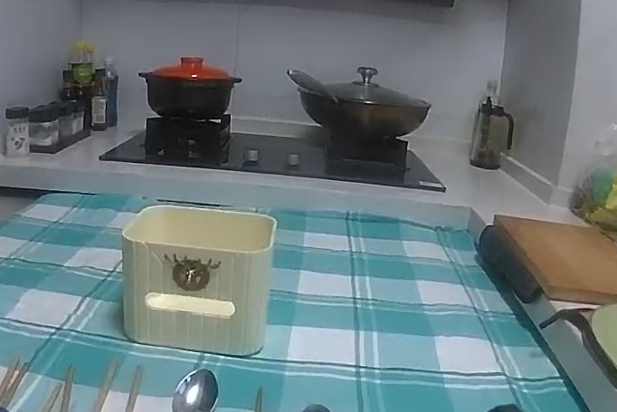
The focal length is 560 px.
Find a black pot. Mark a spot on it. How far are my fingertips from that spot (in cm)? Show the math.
Where the fingertips would meet: pixel (248, 394), depth ≈ 12.9 cm
Black pot: pixel (201, 91), depth ≈ 126.1 cm
Forward = object depth − fingertip depth = 126.1 − 12.9 = 113.2 cm
Right of the fingertips ≈ -10.1 cm
Down from the fingertips ≈ -38.5 cm
Distance = √(forward² + right² + down²) = √(113.2² + (-10.1)² + (-38.5)²) = 120.0 cm
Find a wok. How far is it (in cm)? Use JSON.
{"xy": [362, 107], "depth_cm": 116.2}
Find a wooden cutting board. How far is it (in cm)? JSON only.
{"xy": [573, 263], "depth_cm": 71.1}
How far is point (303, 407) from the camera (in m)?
0.53
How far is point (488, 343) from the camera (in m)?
0.65
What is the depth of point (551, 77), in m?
1.11
